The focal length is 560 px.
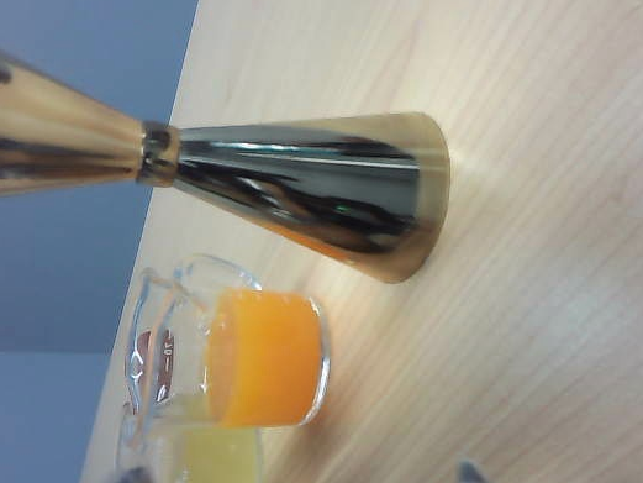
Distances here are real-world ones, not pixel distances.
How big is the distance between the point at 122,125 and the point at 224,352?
0.279 ft

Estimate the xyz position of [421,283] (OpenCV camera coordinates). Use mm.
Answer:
(28, 12, 156)

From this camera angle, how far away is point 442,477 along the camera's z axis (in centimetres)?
13.8

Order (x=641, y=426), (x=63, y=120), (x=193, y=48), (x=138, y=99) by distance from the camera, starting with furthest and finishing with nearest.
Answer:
(x=138, y=99)
(x=193, y=48)
(x=63, y=120)
(x=641, y=426)

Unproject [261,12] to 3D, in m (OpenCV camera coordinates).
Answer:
(-0.035, -0.133, 0.335)

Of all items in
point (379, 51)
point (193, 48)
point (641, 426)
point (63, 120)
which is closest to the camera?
point (641, 426)

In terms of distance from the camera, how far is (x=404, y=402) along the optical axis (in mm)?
157

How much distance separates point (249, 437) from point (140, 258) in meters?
0.472

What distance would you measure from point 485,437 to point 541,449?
0.054 ft

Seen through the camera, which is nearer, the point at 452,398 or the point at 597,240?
the point at 597,240

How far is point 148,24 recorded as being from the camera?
1503mm

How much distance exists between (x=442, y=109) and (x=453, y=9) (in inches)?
1.12

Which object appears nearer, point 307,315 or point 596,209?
point 596,209

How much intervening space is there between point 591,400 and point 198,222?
1.161ft

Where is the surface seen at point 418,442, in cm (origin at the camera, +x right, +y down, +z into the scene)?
(2.6, 5.4, 14.8)

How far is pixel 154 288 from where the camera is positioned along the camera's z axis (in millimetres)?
202

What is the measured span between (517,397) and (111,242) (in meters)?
2.349

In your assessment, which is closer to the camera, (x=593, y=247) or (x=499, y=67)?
(x=593, y=247)

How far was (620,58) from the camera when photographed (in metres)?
0.106

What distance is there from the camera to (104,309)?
2.564m

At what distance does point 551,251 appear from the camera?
115mm

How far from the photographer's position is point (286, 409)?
198 mm

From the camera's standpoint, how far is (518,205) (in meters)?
0.125
